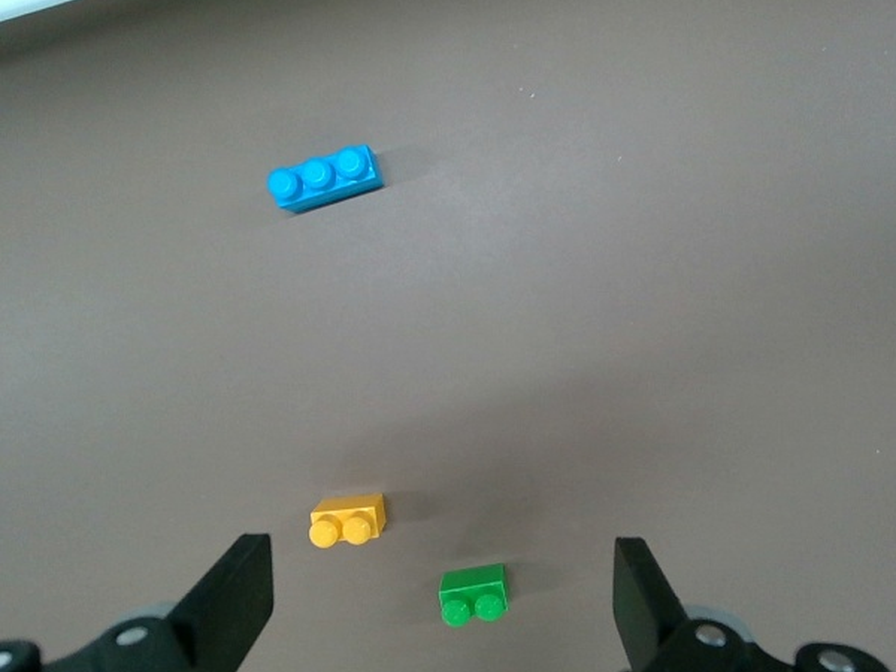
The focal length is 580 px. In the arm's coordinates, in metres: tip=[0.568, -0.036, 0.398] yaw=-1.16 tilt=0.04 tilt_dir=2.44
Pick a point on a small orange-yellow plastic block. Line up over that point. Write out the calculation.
Small orange-yellow plastic block: at (353, 518)
Where the gripper would land: (488, 349)
Error right in the picture ≈ -0.124 m
Error up in the picture ≈ -0.148 m
Picture right, in the arm's axes = (cos(yaw), sin(yaw)) = (cos(-1.16), sin(-1.16)) = (0.399, -0.917)
Picture up, in the arm's axes = (-sin(yaw), cos(yaw)) = (0.917, 0.399)
Move = error right × picture right + error up × picture up = -0.124 × (0.399, -0.917) + (-0.148) × (0.917, 0.399) = (-0.185, 0.055) m
Target = tip + move = (0.568, -0.036) + (-0.185, 0.055) = (0.383, 0.019) m
Distance to move = √((-0.185)² + 0.055²) = 0.193 m
Lined up already (within 0.02 m)? 0.193 ≥ 0.02, so no
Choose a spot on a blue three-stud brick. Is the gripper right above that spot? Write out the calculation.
Blue three-stud brick: at (323, 181)
Where the gripper would land: (488, 349)
Error right in the picture ≈ -0.145 m
Error up in the picture ≈ 0.159 m
Picture right, in the arm's axes = (cos(yaw), sin(yaw)) = (cos(-1.16), sin(-1.16)) = (0.399, -0.917)
Picture up, in the arm's axes = (-sin(yaw), cos(yaw)) = (0.917, 0.399)
Move = error right × picture right + error up × picture up = -0.145 × (0.399, -0.917) + 0.159 × (0.917, 0.399) = (0.088, 0.196) m
Target = tip + move = (0.568, -0.036) + (0.088, 0.196) = (0.656, 0.160) m
Distance to move = √(0.088² + 0.196²) = 0.215 m
Lined up (within 0.02 m)? 0.215 ≥ 0.02, so no
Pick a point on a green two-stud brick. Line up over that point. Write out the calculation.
Green two-stud brick: at (472, 592)
Where the gripper would land: (488, 349)
Error right in the picture ≈ -0.016 m
Error up in the picture ≈ -0.225 m
Picture right, in the arm's axes = (cos(yaw), sin(yaw)) = (cos(-1.16), sin(-1.16)) = (0.399, -0.917)
Picture up, in the arm's axes = (-sin(yaw), cos(yaw)) = (0.917, 0.399)
Move = error right × picture right + error up × picture up = -0.016 × (0.399, -0.917) + (-0.225) × (0.917, 0.399) = (-0.213, -0.075) m
Target = tip + move = (0.568, -0.036) + (-0.213, -0.075) = (0.355, -0.111) m
Distance to move = √((-0.213)² + (-0.075)²) = 0.226 m
Lined up already (within 0.02 m)? 0.226 ≥ 0.02, so no
